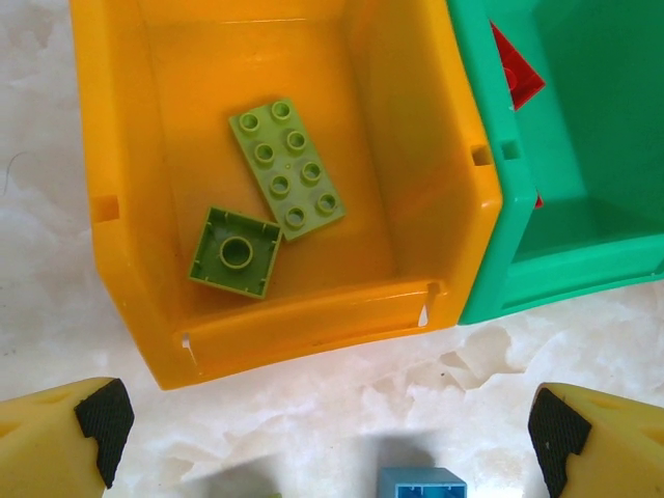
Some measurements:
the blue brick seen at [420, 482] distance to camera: 16 centimetres
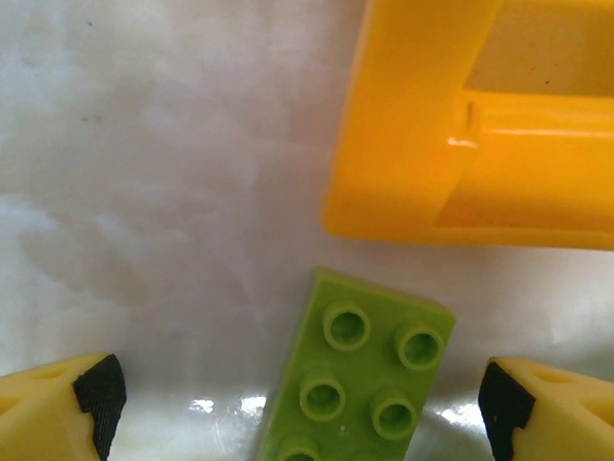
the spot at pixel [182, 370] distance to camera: 10 centimetres
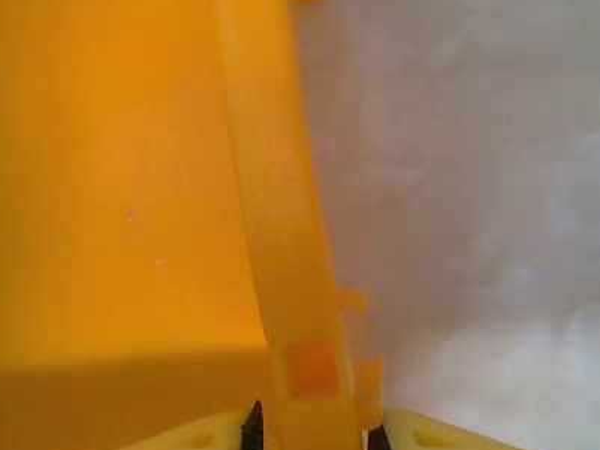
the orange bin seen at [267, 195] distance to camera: 7 centimetres
